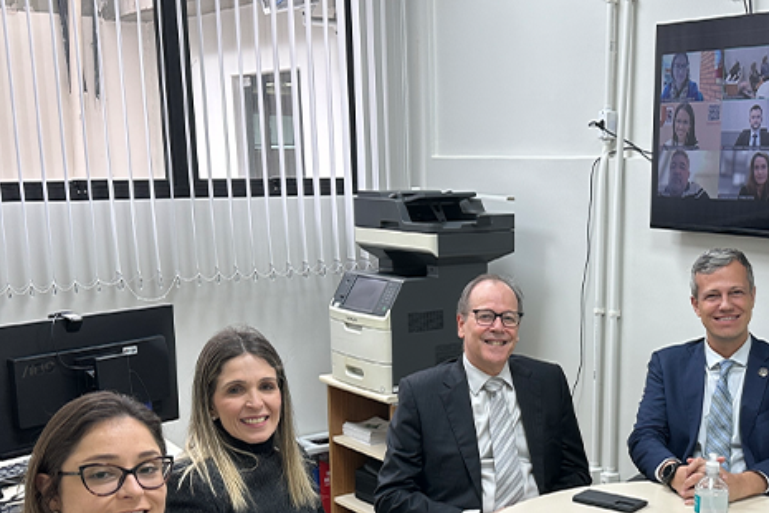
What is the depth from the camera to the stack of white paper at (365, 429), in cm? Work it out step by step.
Opposite edges: (342, 430), (387, 430)
True size across the line of sight ≈ 18.8 cm
Size in the image = 387 − 342 = 45 px
Focal length ≈ 990 px
Depth = focal length × true size / size in the image = 990 × 18.8 / 45 = 413.6 cm
